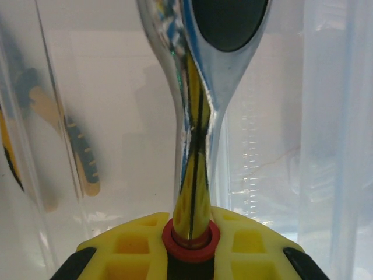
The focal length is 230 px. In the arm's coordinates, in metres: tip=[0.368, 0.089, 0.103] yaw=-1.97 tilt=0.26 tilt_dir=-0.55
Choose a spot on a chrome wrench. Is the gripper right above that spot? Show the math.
Chrome wrench: pixel (195, 146)
Going straight down, the gripper lands at: (188, 221)
Offset right in the picture ≈ 0.000 m
Offset up in the picture ≈ 0.038 m
Picture right, in the arm's axes = (cos(yaw), sin(yaw)) = (cos(-1.97), sin(-1.97)) = (-0.389, -0.921)
Picture up, in the arm's axes = (-sin(yaw), cos(yaw)) = (0.921, -0.389)
Move = offset right · picture right + offset up · picture up = 0.000 · (-0.389, -0.921) + 0.038 · (0.921, -0.389) = (0.035, -0.015) m
Target = tip + move = (0.368, 0.089) + (0.035, -0.015) = (0.403, 0.074) m
Distance to move = √(0.035² + (-0.015)²) = 0.038 m
Lined up (within 0.02 m)? 0.038 ≥ 0.02, so no
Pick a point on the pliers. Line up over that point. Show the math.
Pliers: pixel (81, 160)
Going straight down, the gripper lands at: (188, 221)
Offset right in the picture ≈ -0.077 m
Offset up in the picture ≈ 0.001 m
Picture right, in the arm's axes = (cos(yaw), sin(yaw)) = (cos(-1.97), sin(-1.97)) = (-0.389, -0.921)
Picture up, in the arm's axes = (-sin(yaw), cos(yaw)) = (0.921, -0.389)
Move = offset right · picture right + offset up · picture up = -0.077 · (-0.389, -0.921) + 0.001 · (0.921, -0.389) = (0.031, 0.071) m
Target = tip + move = (0.368, 0.089) + (0.031, 0.071) = (0.399, 0.160) m
Distance to move = √(0.031² + 0.071²) = 0.077 m
Already lined up (within 0.02 m)? 0.077 ≥ 0.02, so no
